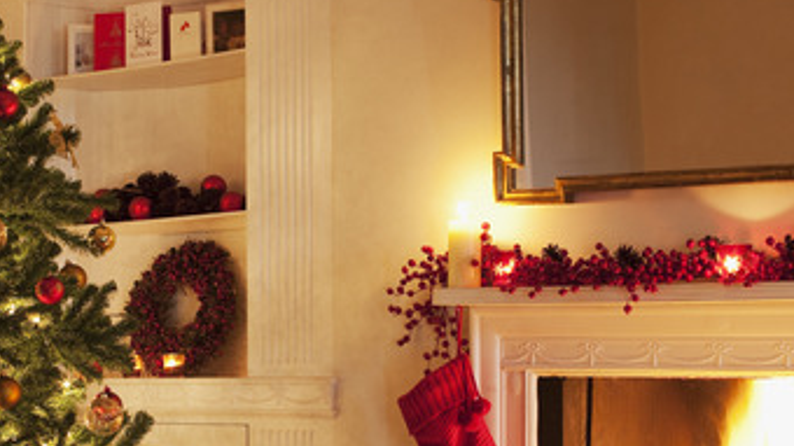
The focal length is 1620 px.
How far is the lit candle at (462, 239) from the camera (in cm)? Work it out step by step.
Opposite edges: (464, 200), (464, 288)
Real size ≈ 22.0 cm
Apparent size = 288 - 200 = 88 px
Distance = focal length * real size / apparent size = 1620 * 22.0 / 88 = 405.0 cm
